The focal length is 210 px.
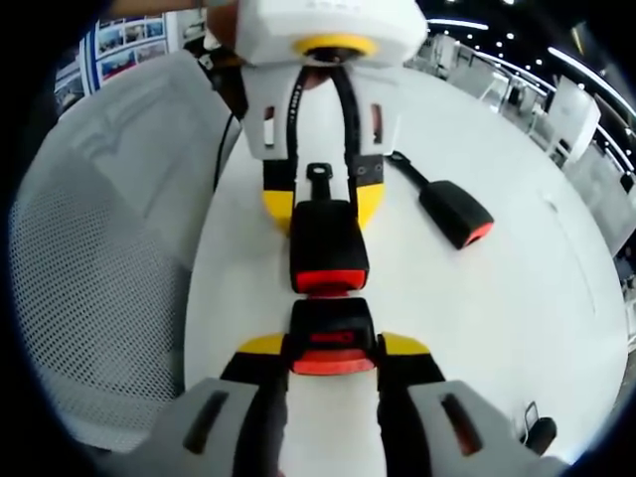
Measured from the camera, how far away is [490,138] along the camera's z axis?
14.52 inches

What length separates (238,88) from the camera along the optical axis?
9.0cm

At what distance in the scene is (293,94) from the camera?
0.099m

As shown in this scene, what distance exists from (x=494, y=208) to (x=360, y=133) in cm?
22.1

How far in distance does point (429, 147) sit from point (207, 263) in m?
0.336

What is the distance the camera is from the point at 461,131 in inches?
13.82

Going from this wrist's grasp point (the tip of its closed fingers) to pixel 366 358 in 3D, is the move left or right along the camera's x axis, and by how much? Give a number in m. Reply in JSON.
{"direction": "right", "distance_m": 0.018}

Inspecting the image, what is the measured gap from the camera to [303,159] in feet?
0.782

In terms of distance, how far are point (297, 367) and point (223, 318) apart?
0.223ft

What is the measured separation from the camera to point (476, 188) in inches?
9.02

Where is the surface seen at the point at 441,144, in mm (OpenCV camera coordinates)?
(199, -171, 292)

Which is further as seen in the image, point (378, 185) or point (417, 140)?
point (417, 140)

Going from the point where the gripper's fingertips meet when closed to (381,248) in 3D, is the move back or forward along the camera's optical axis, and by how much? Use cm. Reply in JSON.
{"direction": "forward", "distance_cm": 4.3}

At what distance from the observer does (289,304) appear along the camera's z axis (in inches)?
5.55

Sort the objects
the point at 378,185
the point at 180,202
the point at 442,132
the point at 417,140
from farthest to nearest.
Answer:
the point at 442,132 → the point at 417,140 → the point at 180,202 → the point at 378,185

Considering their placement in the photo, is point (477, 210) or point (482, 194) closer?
point (477, 210)

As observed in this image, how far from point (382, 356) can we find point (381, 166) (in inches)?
4.74

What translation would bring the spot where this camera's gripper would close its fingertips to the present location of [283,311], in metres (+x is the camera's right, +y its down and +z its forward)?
(-0.033, -0.016, 0.013)

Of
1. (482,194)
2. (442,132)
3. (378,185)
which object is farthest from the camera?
(442,132)

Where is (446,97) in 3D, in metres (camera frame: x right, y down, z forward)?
(0.474, -0.575, 0.574)

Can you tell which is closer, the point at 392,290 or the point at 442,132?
the point at 392,290

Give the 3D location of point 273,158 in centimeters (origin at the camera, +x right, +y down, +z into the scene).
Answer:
(-3.3, -5.4, 12.2)

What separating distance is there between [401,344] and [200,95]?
1.162 ft

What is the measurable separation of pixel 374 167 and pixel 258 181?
132 millimetres

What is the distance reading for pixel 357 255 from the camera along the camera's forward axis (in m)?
0.131

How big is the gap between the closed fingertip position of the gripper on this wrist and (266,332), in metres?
0.044

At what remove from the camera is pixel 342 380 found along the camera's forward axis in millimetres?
113
